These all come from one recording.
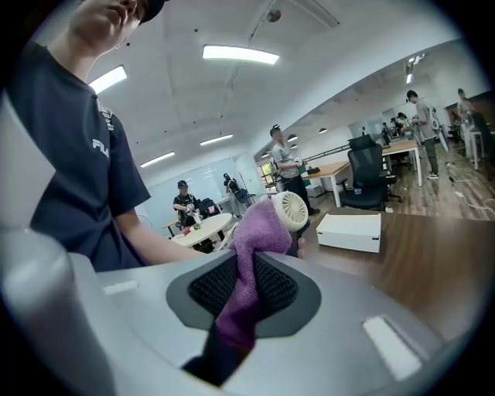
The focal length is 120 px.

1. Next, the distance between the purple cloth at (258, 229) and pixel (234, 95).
Roughly 4.32 m.
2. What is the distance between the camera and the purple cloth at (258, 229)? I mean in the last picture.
Roughly 0.11 m.
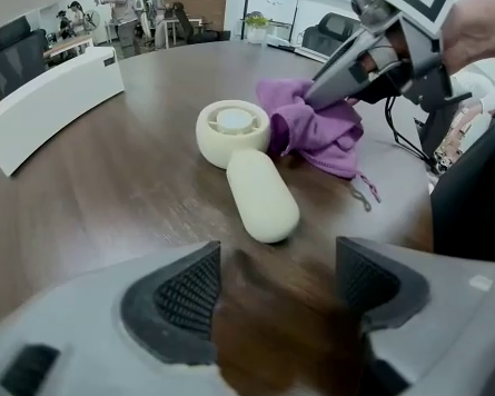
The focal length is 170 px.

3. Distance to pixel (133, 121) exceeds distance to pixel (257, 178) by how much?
Roughly 0.08 m.
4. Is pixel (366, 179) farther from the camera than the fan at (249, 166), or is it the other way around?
Pixel (366, 179).
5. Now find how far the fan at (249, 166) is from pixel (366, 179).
Roughly 0.14 m.
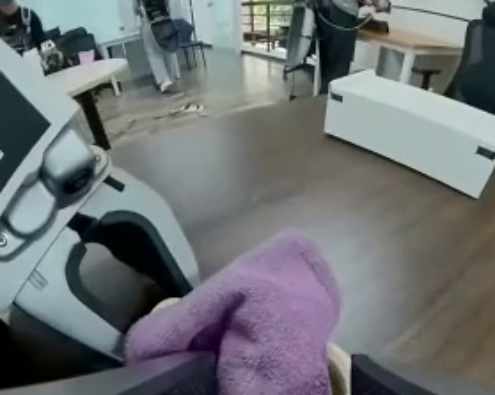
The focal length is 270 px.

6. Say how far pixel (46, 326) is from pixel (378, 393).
Roughly 0.16 m.
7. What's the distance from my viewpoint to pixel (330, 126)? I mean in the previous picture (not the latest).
Roughly 0.16 m.
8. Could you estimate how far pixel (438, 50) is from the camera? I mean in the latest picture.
Roughly 1.61 m.
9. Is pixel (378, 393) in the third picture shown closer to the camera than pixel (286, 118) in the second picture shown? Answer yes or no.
Yes.
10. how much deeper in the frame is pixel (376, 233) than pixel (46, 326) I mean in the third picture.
Roughly 0.12 m.
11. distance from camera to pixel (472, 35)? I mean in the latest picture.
Roughly 1.16 m.
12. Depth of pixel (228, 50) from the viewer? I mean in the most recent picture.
Roughly 5.09 m.
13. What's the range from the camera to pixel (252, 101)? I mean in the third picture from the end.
Roughly 3.55 m.
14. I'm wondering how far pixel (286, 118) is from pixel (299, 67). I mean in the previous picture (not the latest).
Roughly 0.44 m.
